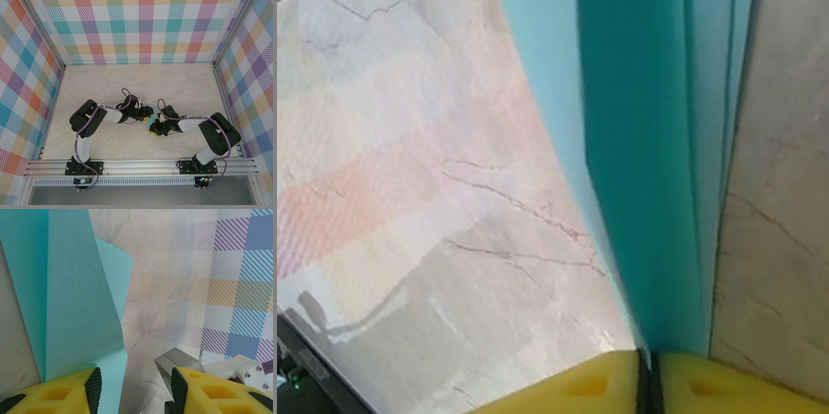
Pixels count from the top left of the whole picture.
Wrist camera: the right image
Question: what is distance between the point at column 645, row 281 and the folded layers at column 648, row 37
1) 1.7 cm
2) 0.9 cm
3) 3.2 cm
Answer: 3

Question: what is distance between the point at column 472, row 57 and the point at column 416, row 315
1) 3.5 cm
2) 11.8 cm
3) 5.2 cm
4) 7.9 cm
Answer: 2

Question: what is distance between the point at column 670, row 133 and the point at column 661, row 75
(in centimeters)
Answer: 0.7 cm.

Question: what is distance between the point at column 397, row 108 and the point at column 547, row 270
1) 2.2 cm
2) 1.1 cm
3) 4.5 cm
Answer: 3

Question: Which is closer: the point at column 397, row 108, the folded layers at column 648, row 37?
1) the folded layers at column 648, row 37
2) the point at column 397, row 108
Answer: 1

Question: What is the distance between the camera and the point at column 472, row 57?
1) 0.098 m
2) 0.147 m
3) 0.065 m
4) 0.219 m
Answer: 1

